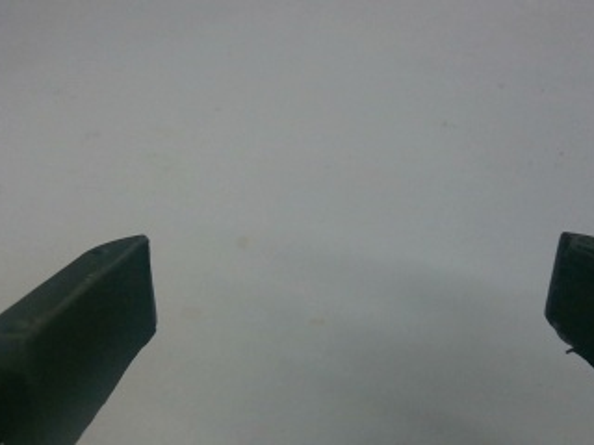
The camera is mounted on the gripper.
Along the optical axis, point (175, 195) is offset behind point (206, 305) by 1.8 inches.
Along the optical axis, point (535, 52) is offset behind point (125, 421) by 3.7 inches.
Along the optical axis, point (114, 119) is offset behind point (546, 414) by 6.0 inches.
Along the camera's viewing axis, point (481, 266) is 6.9 inches out.
